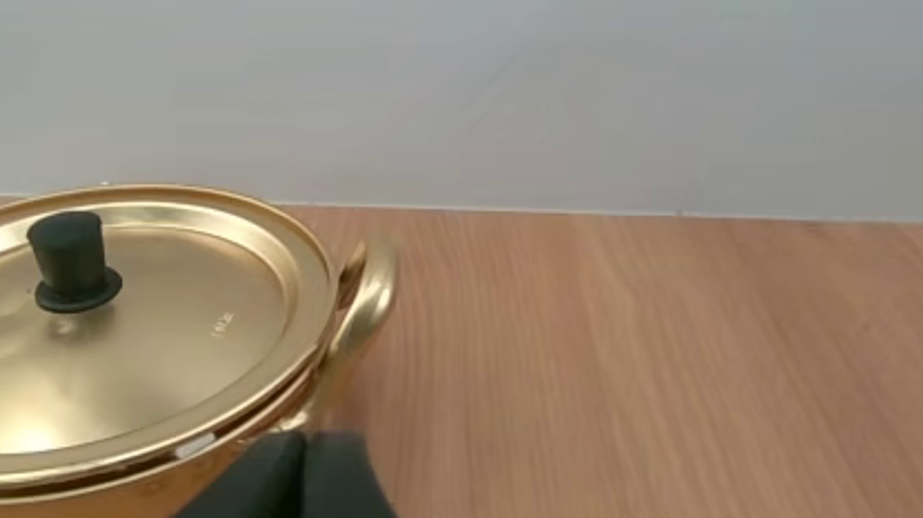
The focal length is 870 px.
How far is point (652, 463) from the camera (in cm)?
31.9
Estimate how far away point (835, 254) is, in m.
0.45
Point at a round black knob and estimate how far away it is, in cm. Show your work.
Position in the image: (81, 283)
Opposite edges: (67, 211), (81, 310)
Size in the image = sqrt((81 - 67)**2 + (310 - 211)**2) = 100 px
Actual size ~ 3.1 cm
Distance from the camera = focal length * actual size / size in the image = 870 * 3.1 / 100 = 27.0 cm
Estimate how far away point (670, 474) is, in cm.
31.4
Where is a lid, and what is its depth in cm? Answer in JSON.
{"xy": [61, 339], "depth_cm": 25.0}
